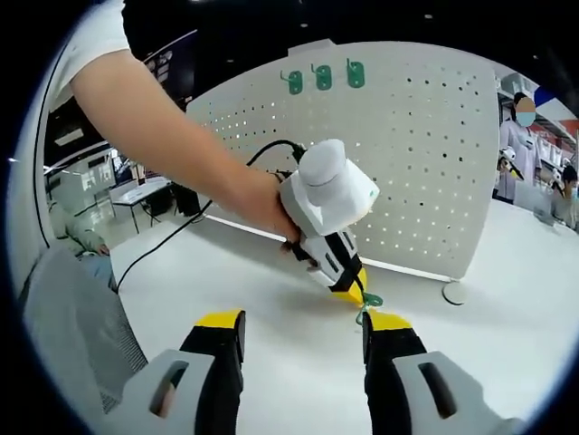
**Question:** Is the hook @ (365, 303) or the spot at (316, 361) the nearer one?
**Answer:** Should be the spot at (316, 361).

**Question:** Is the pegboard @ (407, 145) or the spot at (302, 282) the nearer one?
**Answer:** Should be the pegboard @ (407, 145).

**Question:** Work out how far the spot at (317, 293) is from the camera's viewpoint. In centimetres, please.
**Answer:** 27.7 centimetres from the camera.

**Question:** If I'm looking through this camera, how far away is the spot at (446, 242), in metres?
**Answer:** That's 0.239 metres.

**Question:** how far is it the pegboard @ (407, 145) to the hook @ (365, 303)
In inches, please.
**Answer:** Somewhere around 8.8 inches.

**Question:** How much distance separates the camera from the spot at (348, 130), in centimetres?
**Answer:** Maybe 25.7 centimetres.

